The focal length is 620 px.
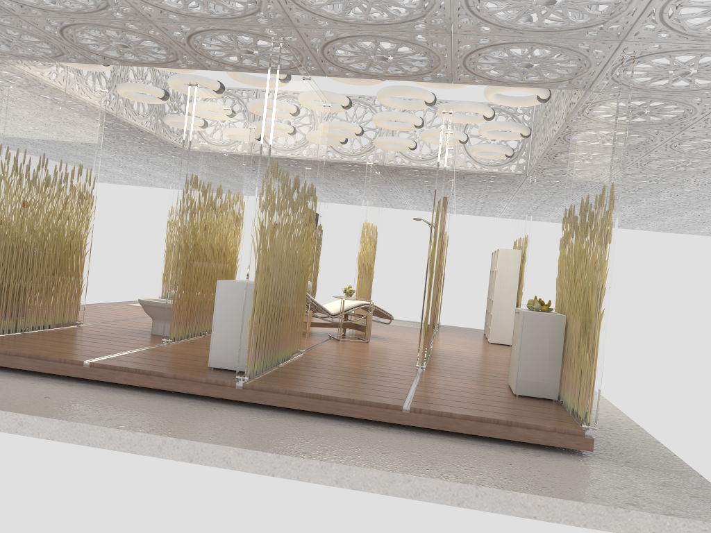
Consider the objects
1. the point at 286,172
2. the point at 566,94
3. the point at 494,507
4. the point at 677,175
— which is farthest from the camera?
the point at 677,175

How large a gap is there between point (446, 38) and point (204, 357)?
341cm

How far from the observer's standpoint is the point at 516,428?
166 inches

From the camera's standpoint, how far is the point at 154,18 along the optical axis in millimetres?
5007

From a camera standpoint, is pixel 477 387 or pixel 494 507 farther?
pixel 477 387

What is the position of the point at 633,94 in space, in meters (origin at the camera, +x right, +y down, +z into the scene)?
(2.56, -1.58, 5.66)

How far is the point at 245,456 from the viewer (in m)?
3.56

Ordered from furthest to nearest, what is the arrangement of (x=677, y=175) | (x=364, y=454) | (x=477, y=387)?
1. (x=677, y=175)
2. (x=477, y=387)
3. (x=364, y=454)

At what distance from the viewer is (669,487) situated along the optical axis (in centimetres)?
368

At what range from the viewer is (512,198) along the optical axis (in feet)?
44.0

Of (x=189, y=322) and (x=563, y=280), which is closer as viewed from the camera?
(x=563, y=280)

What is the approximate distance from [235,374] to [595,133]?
3.41 meters

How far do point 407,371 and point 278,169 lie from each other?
236 centimetres

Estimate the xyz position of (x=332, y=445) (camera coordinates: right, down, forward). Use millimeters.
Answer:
(-140, 1110, 3808)

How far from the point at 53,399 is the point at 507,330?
680 centimetres

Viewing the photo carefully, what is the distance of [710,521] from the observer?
10.4 ft

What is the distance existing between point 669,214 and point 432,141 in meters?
6.71

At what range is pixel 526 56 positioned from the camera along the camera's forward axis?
16.4ft

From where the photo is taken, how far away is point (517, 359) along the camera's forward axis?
523cm

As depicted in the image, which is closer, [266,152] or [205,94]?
[266,152]

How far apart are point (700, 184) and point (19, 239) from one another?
9363mm

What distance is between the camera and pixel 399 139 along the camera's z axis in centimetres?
989

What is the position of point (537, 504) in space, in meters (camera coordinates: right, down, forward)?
(0.98, 1.27, 3.29)
